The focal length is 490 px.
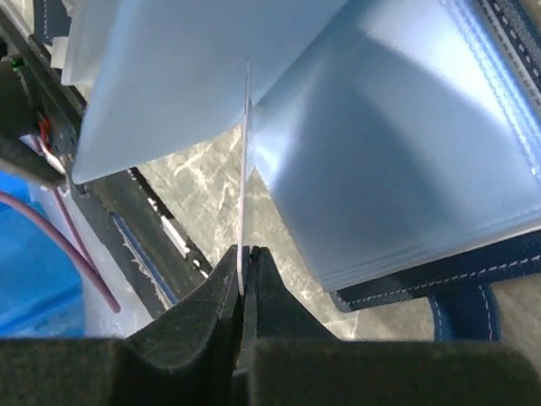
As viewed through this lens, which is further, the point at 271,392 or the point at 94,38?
the point at 94,38

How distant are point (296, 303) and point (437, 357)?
0.214ft

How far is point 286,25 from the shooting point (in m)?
0.12

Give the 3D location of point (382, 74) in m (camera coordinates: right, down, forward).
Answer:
(0.029, -0.033, 0.123)

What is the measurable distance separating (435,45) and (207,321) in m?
0.08

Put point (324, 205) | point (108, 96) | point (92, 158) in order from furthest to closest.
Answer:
point (324, 205) > point (92, 158) > point (108, 96)

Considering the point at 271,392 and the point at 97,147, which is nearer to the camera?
the point at 271,392

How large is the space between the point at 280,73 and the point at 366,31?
32 millimetres

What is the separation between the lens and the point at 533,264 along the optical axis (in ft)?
0.36

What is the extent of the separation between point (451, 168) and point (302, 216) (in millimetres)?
65

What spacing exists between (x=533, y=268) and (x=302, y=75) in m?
0.08

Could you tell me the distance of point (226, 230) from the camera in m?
0.23

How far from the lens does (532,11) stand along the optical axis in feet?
0.31

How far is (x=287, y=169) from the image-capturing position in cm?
16.8

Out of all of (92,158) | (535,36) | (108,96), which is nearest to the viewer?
(535,36)

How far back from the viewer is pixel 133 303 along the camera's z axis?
406mm

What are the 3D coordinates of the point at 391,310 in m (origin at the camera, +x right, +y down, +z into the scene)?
(0.040, 0.035, 0.160)

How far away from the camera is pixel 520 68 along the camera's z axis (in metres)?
0.10

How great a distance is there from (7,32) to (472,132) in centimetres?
42.3

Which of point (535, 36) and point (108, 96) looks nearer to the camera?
point (535, 36)

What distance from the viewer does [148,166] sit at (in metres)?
0.28

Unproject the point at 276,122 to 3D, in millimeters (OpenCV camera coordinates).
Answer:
(2, -27, 163)

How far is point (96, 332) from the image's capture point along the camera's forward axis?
1.959 ft
